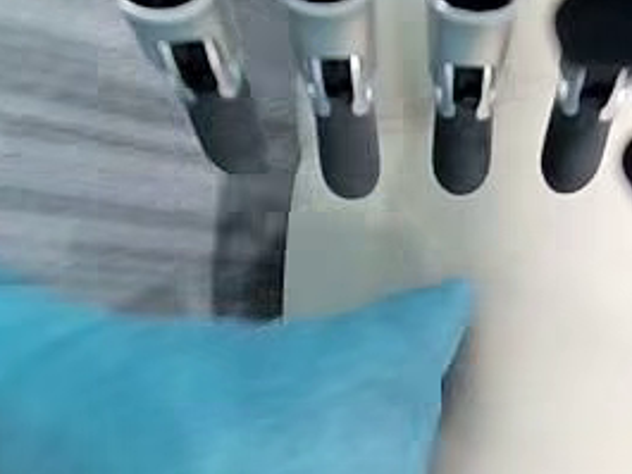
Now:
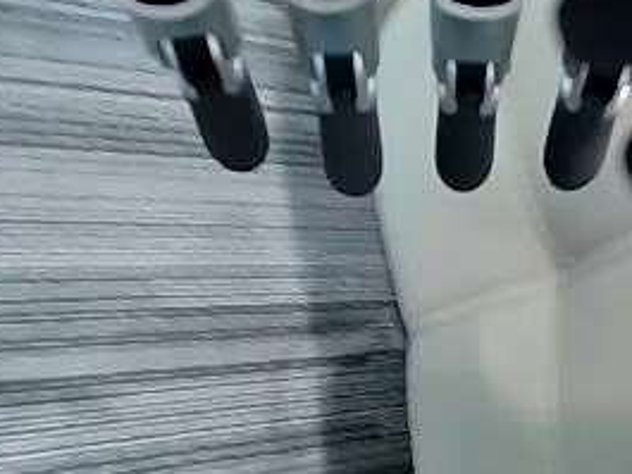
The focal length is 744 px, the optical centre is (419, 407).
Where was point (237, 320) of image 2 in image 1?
[161, 106]
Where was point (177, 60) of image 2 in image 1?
on the gripper
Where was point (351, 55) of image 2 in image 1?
on the gripper
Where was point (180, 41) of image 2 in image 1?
on the gripper
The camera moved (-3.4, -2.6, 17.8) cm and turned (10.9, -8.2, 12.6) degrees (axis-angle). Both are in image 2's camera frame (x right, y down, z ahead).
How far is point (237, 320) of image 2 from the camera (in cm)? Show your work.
Same point in image 1: (161, 106)
Lens distortion: small
Corrected for the turn = (161, 106) rotated by (-10.9, 8.2, -12.6) degrees = (245, 314)
Shift in x = 245 - 237 = 8 px, too small to triangulate
Depth ≈ 53.6 cm
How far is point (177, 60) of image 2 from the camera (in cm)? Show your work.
Same point in image 1: it moves with the camera, so can't triangulate
Depth ≈ 12.9 cm
